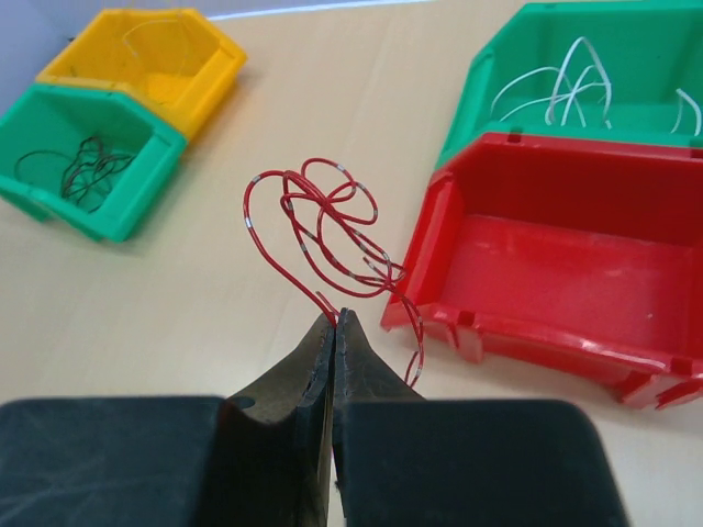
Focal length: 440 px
Report the point-to-point distance between pixel x=602, y=320 and pixel x=447, y=103. Report lengths in metres. Format: JSON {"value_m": 0.228}
Which is nearer to the camera, would you say: pixel x=84, y=359 or pixel x=602, y=320? Format: JSON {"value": "pixel x=602, y=320"}
How far into the scene is pixel x=447, y=103, counting from the camera? Report lengths in metres. Format: JSON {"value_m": 0.387}
depth from camera for pixel x=570, y=220
Report lengths in metres. Format: JSON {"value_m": 0.284}
Has pixel x=392, y=107 got more than 0.27 metres of space between it and the camera? Format: JSON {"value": true}
